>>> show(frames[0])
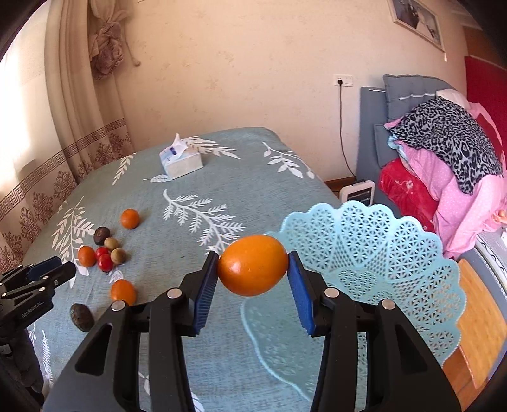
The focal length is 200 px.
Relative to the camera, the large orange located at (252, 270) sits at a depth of 0.100 metres.
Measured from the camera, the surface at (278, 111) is 1.189 metres away.
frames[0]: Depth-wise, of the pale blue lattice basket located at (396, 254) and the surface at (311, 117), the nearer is the pale blue lattice basket located at (396, 254).
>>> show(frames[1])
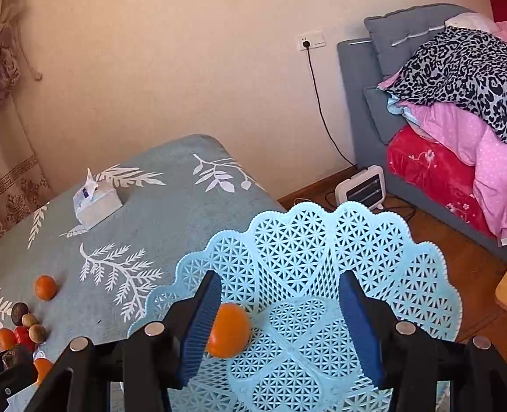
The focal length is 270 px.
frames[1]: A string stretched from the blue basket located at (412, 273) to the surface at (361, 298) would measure 0.084 metres.
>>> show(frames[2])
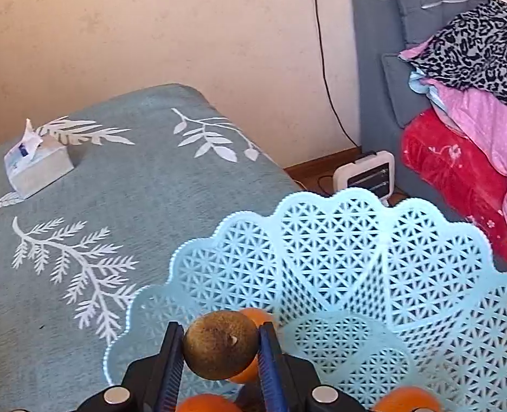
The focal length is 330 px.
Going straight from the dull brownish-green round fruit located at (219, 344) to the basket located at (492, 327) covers 0.139 metres.
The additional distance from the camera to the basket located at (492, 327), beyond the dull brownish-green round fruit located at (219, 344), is 0.025 metres.
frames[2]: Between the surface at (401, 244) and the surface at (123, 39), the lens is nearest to the surface at (401, 244).
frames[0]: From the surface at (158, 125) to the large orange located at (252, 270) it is 1.305 metres.
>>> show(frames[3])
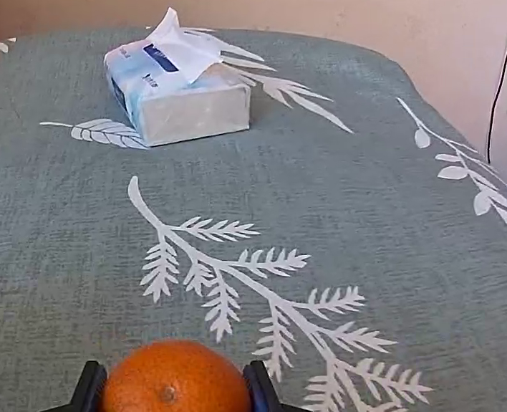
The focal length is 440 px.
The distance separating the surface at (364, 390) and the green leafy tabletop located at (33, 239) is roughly 0.208 metres.
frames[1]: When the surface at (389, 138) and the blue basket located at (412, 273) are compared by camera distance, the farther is the surface at (389, 138).
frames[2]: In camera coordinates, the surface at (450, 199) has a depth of 1.147 metres.
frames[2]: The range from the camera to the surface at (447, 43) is 1.105 metres.
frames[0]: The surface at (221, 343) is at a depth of 0.159 metres.
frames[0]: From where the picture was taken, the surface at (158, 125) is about 1.098 metres away.
